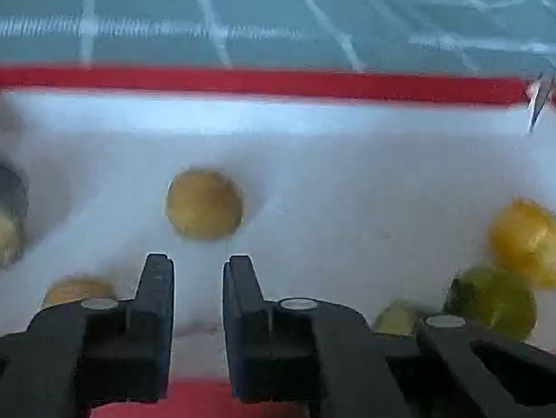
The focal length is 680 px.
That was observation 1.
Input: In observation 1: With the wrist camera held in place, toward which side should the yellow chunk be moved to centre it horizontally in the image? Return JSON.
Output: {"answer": "left"}
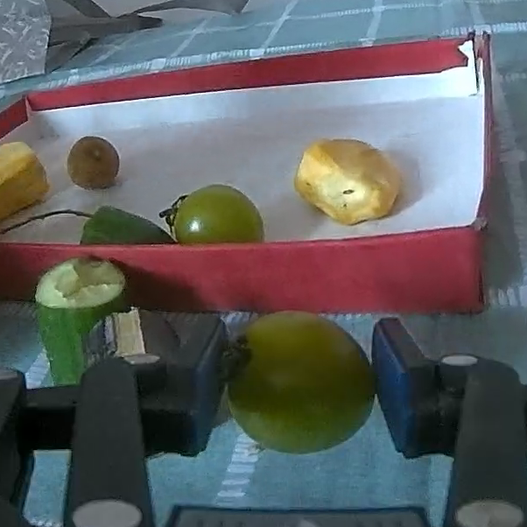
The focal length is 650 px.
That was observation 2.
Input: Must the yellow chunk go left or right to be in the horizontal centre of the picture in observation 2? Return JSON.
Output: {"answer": "left"}
